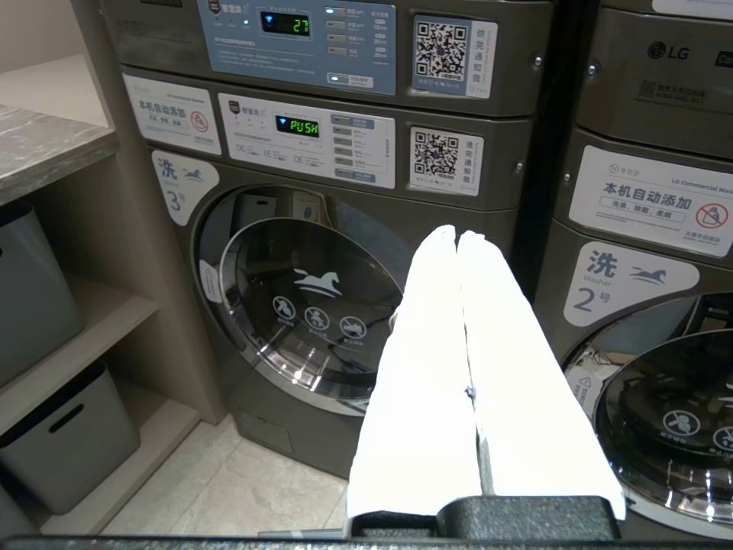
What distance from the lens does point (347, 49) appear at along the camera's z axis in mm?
636

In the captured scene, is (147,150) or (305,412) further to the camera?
(305,412)

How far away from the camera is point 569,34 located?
22.56 inches

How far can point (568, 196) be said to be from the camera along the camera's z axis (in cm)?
64.0

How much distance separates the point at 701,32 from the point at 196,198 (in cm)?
78.7

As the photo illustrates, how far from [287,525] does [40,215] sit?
92.3 cm

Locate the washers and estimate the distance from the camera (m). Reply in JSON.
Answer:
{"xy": [302, 306], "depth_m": 0.997}

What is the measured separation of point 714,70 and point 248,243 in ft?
2.495

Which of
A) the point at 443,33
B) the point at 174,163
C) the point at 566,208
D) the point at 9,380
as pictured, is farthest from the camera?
the point at 9,380

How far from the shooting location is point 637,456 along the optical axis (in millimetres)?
827

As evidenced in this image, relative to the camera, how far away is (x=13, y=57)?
48.31 inches

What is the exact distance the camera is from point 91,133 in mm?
934

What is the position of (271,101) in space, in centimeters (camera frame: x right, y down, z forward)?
(-13.4, -24.7, 72.8)

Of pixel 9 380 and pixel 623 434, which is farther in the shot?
pixel 9 380

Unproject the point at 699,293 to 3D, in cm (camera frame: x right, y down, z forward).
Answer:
(43.4, 2.4, 61.4)

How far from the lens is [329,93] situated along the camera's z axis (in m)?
0.683

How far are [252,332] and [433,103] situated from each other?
0.677m

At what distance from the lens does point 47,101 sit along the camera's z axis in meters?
1.058
